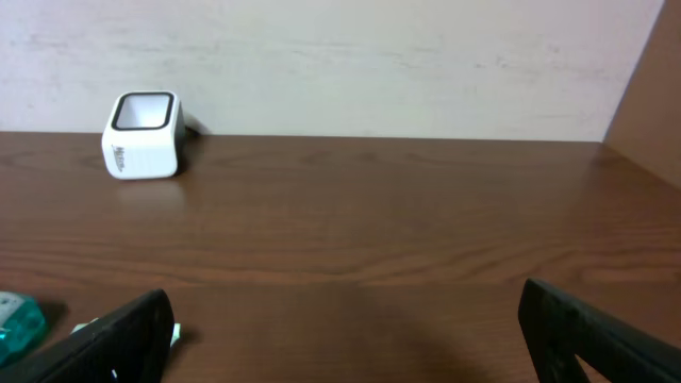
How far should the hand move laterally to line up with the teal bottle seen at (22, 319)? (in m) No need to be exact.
0.22 metres to the left
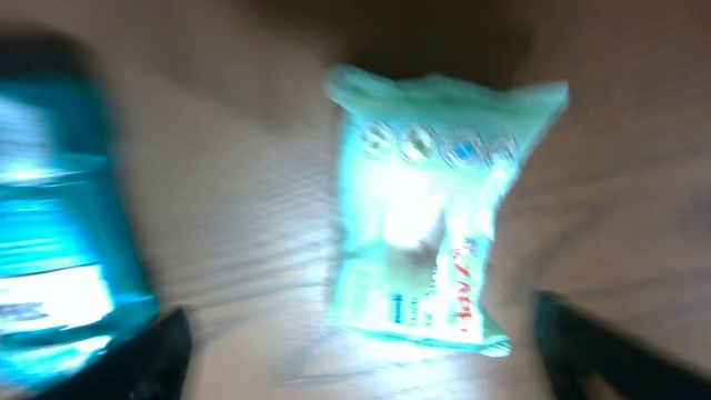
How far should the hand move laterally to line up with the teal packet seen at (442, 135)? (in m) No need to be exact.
0.03 metres to the right
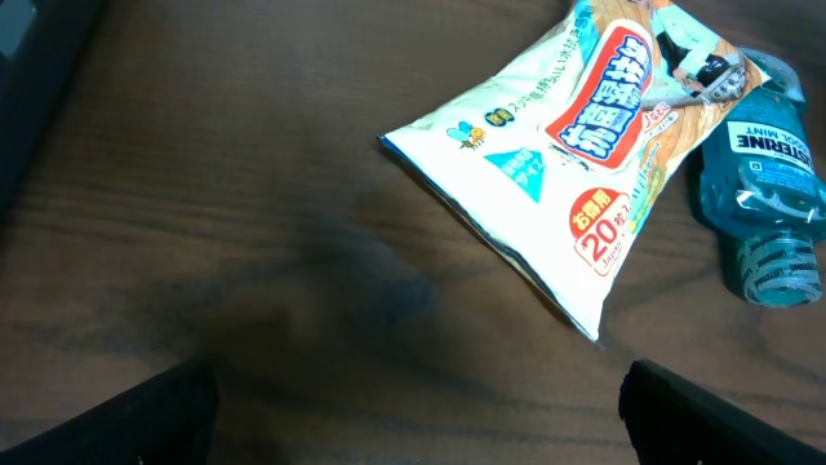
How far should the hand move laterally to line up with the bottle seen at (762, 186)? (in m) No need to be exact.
0.19 metres to the right
